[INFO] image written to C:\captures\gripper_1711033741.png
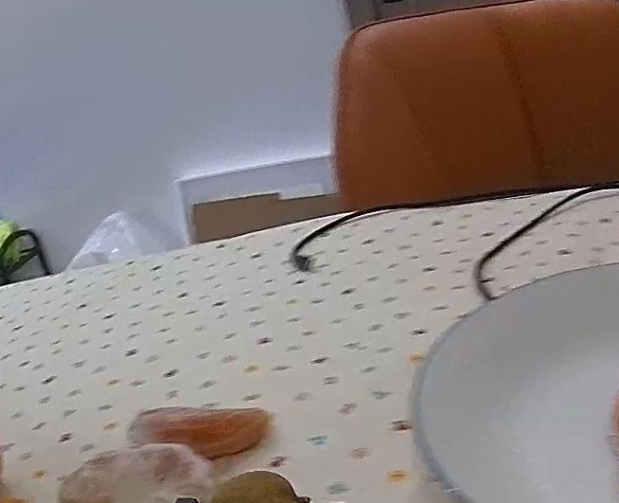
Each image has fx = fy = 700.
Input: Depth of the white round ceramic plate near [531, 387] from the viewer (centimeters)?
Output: Roughly 28.8 cm
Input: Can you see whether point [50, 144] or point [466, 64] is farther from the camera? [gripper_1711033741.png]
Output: Point [50, 144]
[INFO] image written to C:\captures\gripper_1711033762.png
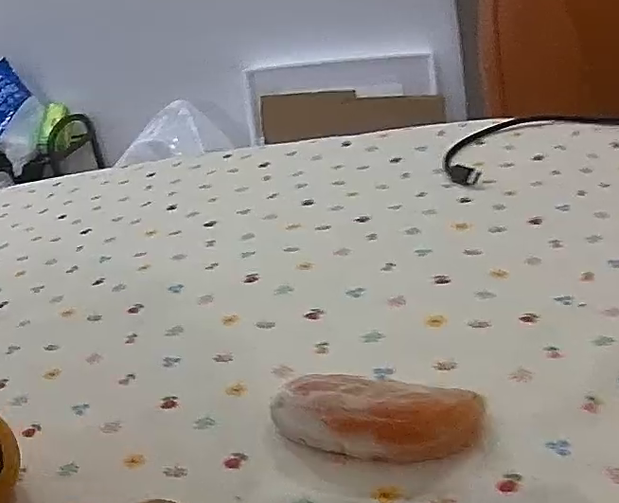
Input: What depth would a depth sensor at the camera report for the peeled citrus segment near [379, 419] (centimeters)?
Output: Roughly 20.6 cm
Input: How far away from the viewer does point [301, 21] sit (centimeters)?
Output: Roughly 165.4 cm
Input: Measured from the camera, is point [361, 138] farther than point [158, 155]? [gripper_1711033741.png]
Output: No
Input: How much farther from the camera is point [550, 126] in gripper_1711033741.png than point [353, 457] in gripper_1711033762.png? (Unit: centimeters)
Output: 51.0 cm
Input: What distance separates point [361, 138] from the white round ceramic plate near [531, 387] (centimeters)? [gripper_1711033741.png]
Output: Roughly 38.8 cm
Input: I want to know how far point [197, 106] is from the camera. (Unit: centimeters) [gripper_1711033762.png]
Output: Roughly 180.9 cm
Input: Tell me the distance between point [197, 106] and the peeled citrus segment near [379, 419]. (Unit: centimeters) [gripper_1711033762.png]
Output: Roughly 168.8 cm
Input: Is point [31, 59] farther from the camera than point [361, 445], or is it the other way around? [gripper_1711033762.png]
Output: Point [31, 59]
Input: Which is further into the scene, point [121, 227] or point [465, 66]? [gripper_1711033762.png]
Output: Point [465, 66]
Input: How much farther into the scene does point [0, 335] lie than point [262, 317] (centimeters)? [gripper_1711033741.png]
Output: Roughly 7.6 cm
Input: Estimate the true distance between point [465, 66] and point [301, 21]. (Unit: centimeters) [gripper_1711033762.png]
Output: Roughly 40.2 cm
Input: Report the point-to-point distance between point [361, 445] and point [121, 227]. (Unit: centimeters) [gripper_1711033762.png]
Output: Roughly 26.6 cm
